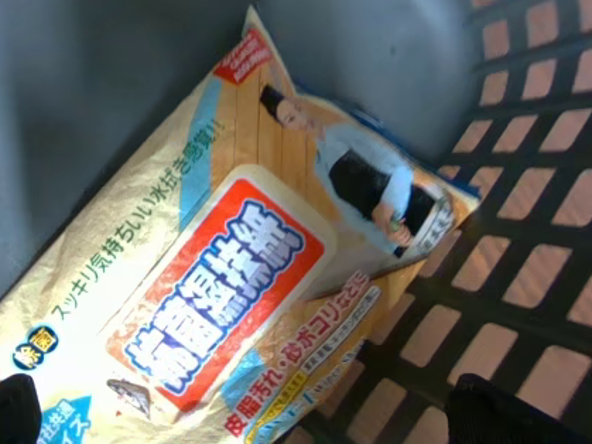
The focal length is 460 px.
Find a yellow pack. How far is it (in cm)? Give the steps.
Position in the image: (184, 321)
Endpoints: (83, 210), (309, 410)
Size in the image = √((309 − 83)² + (410 − 210)²) = 302 px
True size ≈ 11.6 cm
Distance from the camera = focal length × true size ÷ size in the image = 460 × 11.6 ÷ 302 = 17.7 cm
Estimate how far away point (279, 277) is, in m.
0.170
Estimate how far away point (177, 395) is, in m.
0.165
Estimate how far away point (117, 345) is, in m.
0.167
